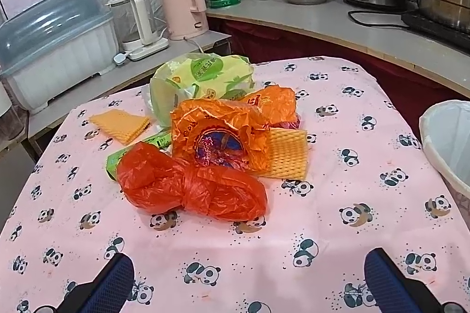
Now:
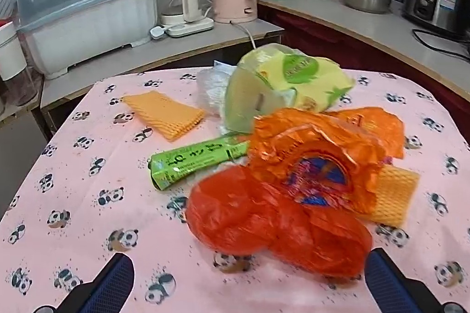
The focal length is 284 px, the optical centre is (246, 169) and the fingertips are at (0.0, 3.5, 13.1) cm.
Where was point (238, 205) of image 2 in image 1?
[140, 168]
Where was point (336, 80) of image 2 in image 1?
[239, 71]
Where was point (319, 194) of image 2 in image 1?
[226, 162]
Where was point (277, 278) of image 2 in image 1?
[195, 229]
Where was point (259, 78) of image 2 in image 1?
[170, 82]
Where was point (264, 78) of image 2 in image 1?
[174, 81]
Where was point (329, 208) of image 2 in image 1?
[222, 167]
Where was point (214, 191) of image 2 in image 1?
[128, 162]
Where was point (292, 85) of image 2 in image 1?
[196, 82]
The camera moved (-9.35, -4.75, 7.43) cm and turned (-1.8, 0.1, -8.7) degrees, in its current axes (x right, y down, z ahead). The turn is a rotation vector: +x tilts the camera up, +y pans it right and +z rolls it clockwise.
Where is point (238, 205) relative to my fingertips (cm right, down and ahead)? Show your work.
Same point in image 1: (140, 168)
Lens distortion: small
Corrected for the turn = (140, 168) rotated by (1.8, -0.1, 8.7) degrees = (141, 143)
Parallax in x = 141 - 238 = -97 px
Pixels from centre = 141 - 246 = -105 px
Depth = (focal length * move right - pixels from centre * move ahead) / parallax = (284 * (-9.35) - (-105) * 7.43) / (-97) = (-2655.4 - (-780.15)) / (-97) = -1875.25 / (-97) = 19.3 cm
Right of the camera = (x - centre x) * depth / focal length = (238 - 246) * 19.3 / 284 = -0.5 cm
Down from the camera = (y - centre y) * depth / focal length = (205 - 169) * 19.3 / 284 = 2.4 cm
From the fingertips = (right, down, depth) - fingertips = (-0.5, 2.4, 19.3) - (0.0, 3.5, 13.1) = (-0.5, -1.1, 6.2) cm
Would the fingertips close on that exact spot? no
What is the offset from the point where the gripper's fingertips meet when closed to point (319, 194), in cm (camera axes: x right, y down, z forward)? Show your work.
Same point in image 1: (226, 162)
Lens distortion: small
Corrected for the turn = (226, 162) rotated by (1.8, -0.1, 8.7) degrees = (227, 150)
Parallax in x = 227 - 319 = -92 px
Pixels from centre = 227 - 246 = -19 px
Depth = (focal length * move right - pixels from centre * move ahead) / parallax = (284 * (-9.35) - (-19) * 7.43) / (-92) = (-2655.4 - (-141.17)) / (-92) = -2514.23 / (-92) = 27.3 cm
Right of the camera: about 7.2 cm
Down from the camera: about 2.5 cm
From the fingertips = (right, down, depth) - fingertips = (7.2, 2.5, 27.3) - (0.0, 3.5, 13.1) = (7.2, -1.0, 14.2) cm
Would the fingertips close on that exact spot? no
